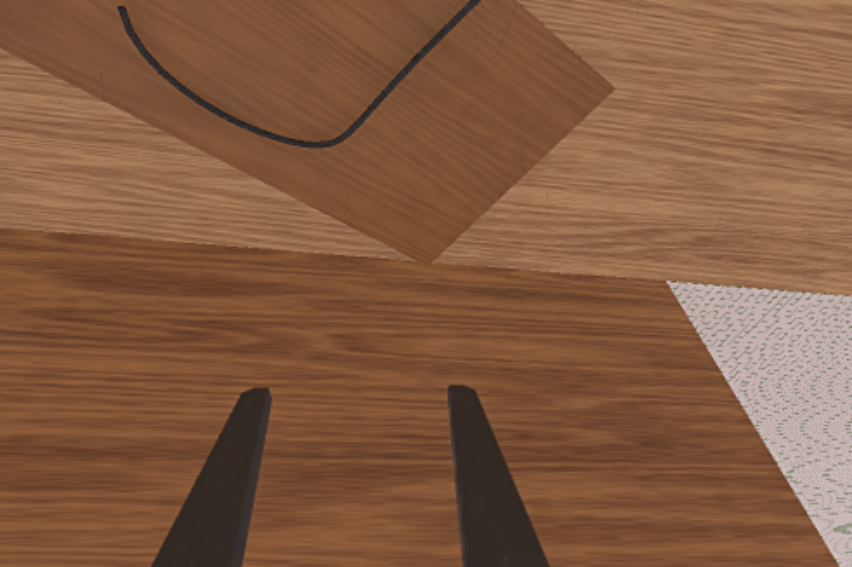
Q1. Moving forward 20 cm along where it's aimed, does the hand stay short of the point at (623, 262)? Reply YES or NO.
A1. YES

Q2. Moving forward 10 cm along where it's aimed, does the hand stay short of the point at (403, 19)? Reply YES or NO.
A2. YES

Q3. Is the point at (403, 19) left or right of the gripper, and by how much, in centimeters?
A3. right by 1.6 cm

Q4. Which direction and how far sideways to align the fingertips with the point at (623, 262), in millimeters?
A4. right by 233 mm

